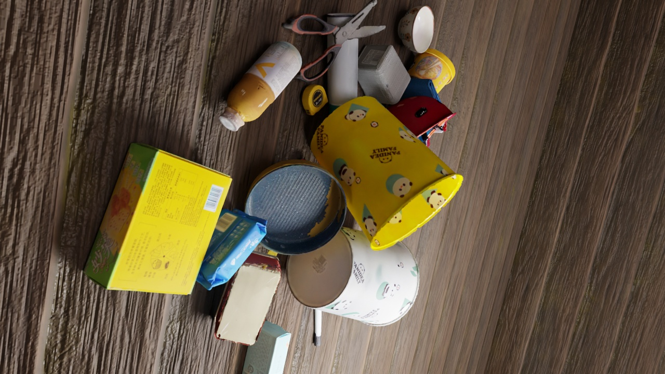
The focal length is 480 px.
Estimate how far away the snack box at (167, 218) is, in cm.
74.0
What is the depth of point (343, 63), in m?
0.980
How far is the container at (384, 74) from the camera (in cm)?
111.6
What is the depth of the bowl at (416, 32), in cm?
121.0
